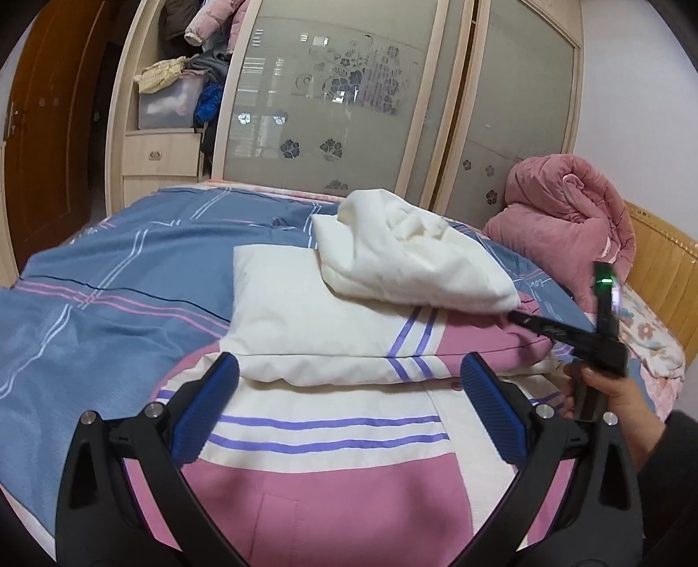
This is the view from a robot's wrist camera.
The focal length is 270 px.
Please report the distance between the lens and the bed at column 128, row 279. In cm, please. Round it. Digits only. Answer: 28
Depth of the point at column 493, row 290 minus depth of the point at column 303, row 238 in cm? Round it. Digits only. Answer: -22
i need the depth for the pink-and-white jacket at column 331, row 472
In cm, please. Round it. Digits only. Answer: 15
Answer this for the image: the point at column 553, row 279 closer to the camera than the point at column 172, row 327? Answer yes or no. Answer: No
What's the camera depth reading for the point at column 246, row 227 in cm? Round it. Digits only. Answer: 47
